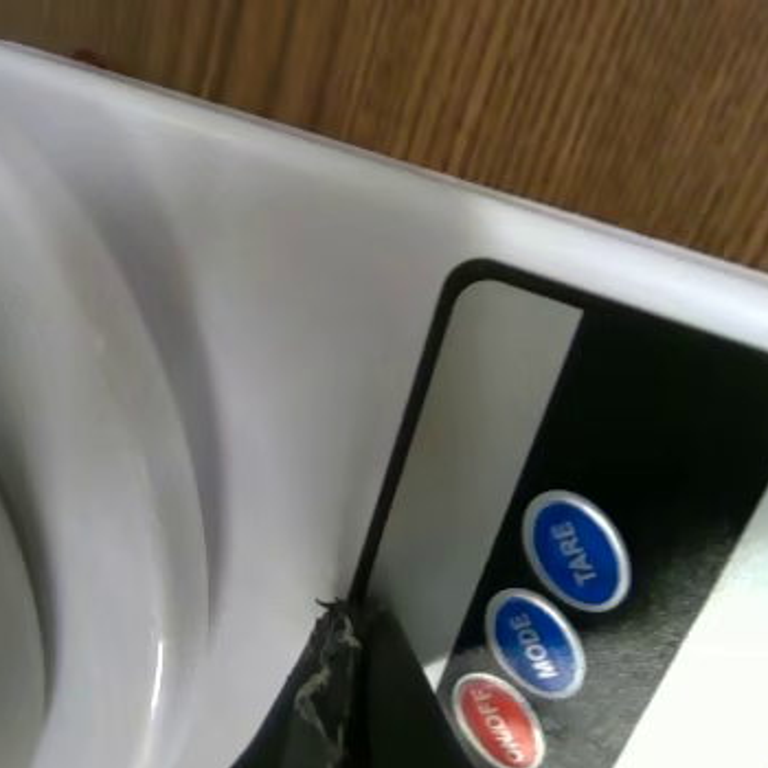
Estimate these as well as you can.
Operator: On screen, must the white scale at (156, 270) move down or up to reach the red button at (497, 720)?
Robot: Down
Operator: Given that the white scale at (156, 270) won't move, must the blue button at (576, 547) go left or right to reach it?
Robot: Left
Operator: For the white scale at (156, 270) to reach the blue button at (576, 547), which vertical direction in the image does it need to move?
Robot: Down
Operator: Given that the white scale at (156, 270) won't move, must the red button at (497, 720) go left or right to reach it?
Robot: Left
